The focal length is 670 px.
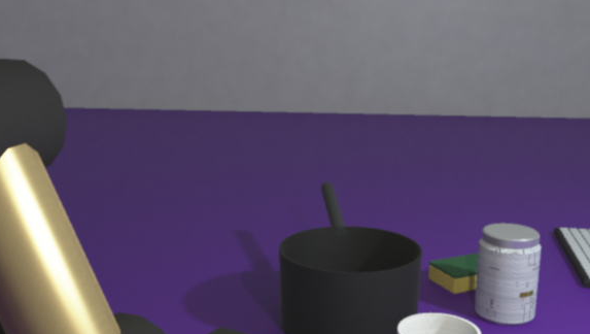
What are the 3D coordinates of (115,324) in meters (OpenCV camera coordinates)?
(-0.156, 0.137, 0.599)

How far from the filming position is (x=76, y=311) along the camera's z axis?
1.845 feet

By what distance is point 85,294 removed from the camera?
22.58 inches

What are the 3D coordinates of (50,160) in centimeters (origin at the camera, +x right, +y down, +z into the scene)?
(-22.0, -0.6, 62.6)

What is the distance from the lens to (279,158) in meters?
2.120

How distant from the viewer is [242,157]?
83.85 inches

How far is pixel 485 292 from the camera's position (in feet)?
3.138

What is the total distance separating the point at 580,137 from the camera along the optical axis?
257.4 centimetres

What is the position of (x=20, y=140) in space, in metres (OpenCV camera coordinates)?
(-0.224, -0.021, 0.568)

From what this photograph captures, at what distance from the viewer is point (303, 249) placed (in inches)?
39.86

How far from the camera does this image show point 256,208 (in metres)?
1.551

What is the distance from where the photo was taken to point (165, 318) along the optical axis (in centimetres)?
98.4
